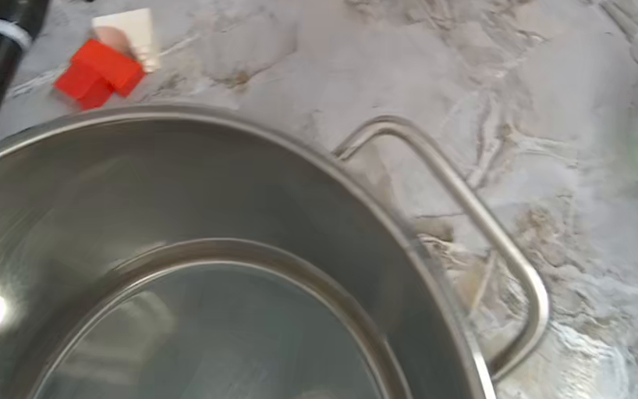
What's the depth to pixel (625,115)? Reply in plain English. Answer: The depth is 42.1cm.
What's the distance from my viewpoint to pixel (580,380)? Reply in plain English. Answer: The camera is 34.8cm from pixel (580,380).
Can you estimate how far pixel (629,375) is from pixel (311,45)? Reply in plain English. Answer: I get 31.8cm.
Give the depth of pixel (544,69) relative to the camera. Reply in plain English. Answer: It's roughly 43.9cm from the lens.
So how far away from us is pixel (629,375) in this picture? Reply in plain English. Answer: Approximately 34.9cm.
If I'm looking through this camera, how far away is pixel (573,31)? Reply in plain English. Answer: Roughly 45.3cm from the viewpoint.
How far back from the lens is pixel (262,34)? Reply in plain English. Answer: 45.3cm or so.
